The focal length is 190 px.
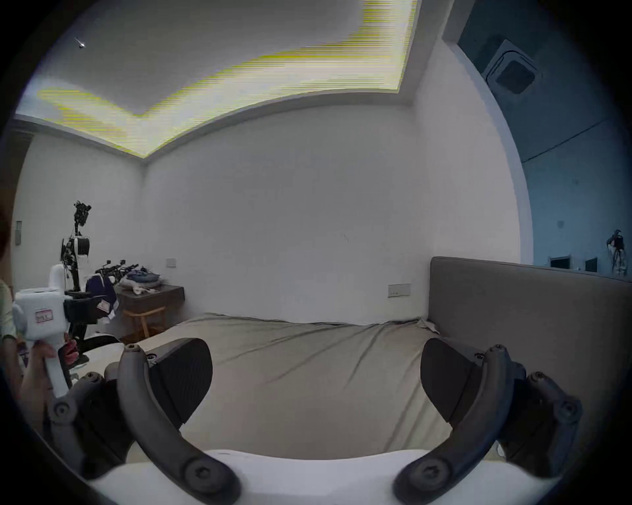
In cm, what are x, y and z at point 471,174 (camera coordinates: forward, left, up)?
(71.8, -83.4, 42.0)

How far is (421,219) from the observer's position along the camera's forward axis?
4.169 ft

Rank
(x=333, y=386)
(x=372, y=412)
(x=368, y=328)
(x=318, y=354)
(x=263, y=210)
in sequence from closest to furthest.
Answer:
1. (x=372, y=412)
2. (x=333, y=386)
3. (x=318, y=354)
4. (x=368, y=328)
5. (x=263, y=210)

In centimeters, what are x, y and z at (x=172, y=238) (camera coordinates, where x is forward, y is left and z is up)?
(163.7, 154.4, 16.0)

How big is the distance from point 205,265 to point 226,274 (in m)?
0.263

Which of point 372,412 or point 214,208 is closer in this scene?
point 372,412

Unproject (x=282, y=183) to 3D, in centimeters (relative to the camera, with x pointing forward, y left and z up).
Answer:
(143.1, 27.1, 56.0)

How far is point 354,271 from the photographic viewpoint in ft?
4.476

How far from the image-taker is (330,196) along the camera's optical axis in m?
1.376

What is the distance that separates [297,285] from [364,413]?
1045 mm

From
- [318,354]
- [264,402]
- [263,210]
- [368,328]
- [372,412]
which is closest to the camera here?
[372,412]

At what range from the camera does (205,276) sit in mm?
1573

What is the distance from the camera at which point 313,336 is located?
46.56 inches

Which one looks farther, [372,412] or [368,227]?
[368,227]

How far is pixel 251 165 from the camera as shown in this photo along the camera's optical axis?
1470mm

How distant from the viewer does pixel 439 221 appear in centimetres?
116.7

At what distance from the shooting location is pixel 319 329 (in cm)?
129.0

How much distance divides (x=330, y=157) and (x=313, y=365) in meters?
1.434

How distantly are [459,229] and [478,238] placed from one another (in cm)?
19.5

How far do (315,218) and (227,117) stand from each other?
4.439 feet

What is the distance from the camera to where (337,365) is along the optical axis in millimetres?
829

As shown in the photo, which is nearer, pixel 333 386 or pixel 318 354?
pixel 333 386

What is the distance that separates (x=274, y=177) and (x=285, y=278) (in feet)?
2.748
